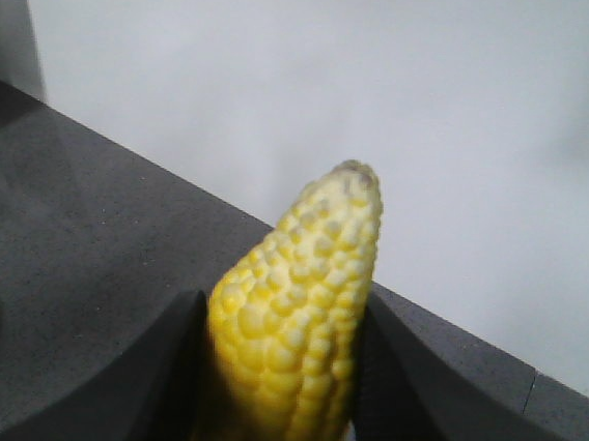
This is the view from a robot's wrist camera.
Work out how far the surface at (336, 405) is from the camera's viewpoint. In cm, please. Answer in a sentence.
The depth of the surface at (336, 405) is 10.1 cm.
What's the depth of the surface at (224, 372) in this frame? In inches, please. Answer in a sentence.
The distance between the lens and the surface at (224, 372) is 4.0 in.
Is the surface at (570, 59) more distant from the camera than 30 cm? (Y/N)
Y
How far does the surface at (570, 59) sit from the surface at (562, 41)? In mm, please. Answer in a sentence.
The segment joining the surface at (562, 41) and the surface at (570, 59) has a length of 15 mm.
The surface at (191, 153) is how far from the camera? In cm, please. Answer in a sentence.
The distance from the camera to the surface at (191, 153) is 74.4 cm.
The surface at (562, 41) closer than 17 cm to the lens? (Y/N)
N
